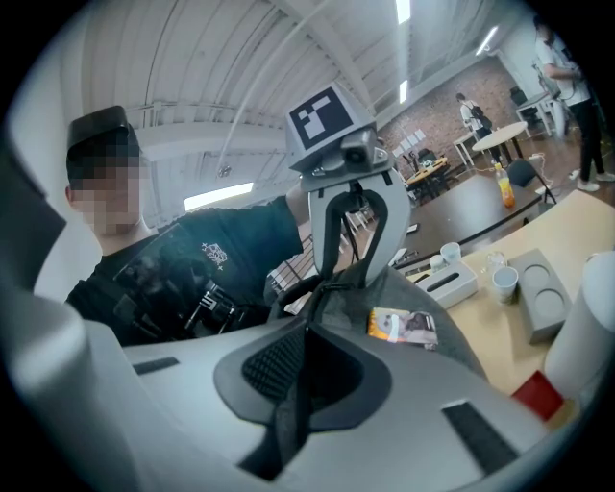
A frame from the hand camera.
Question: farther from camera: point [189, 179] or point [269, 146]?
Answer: Point [269, 146] sits farther back.

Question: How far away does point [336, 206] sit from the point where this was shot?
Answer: 15.7cm or so.

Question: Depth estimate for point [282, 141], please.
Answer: It's roughly 216.4cm from the lens.

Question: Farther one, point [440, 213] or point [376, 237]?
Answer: Looks like point [440, 213].

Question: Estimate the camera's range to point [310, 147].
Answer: Maybe 12.0cm.

